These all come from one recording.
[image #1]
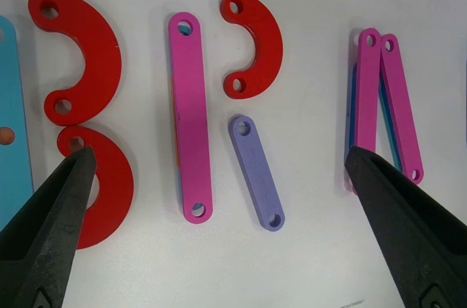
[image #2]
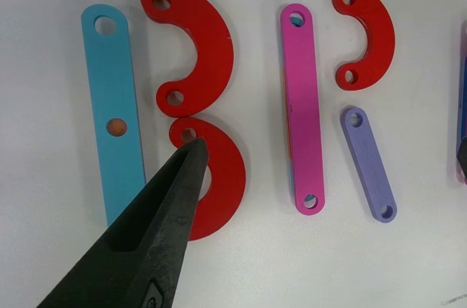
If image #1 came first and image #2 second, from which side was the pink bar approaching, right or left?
left
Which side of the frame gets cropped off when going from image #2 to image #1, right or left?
left
